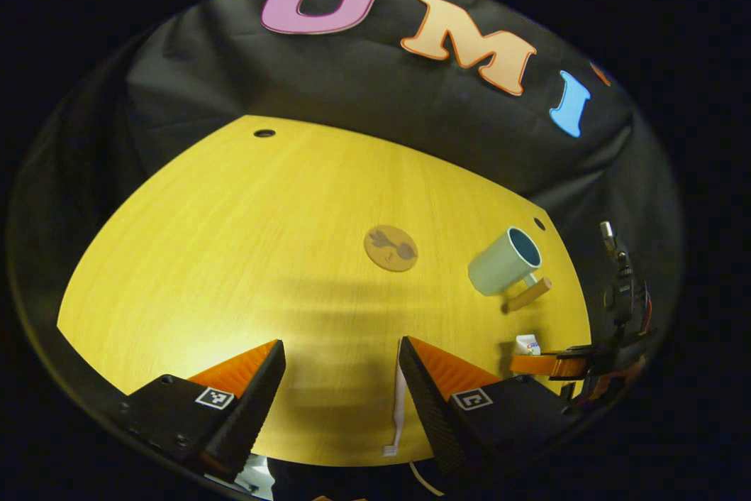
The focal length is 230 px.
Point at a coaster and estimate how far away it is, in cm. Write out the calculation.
Pixel: (391, 248)
Edges: (364, 238), (417, 258)
Span in the image = √((417 - 364)² + (258 - 238)²) = 57 px
Actual span ≈ 8.3 cm
Distance = focal length × actual span / span in the image = 230 × 8.3 / 57 = 33.5 cm
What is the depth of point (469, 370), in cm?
8.9
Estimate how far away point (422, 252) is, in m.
0.33
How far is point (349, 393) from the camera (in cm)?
18.7
